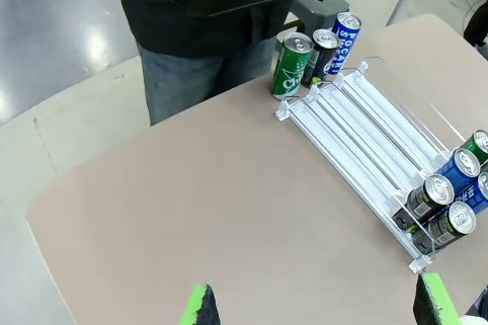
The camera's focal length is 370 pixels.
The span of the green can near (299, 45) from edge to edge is 49 millimetres.
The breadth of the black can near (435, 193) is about 49 millimetres.
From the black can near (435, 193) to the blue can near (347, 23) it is 360 millimetres.
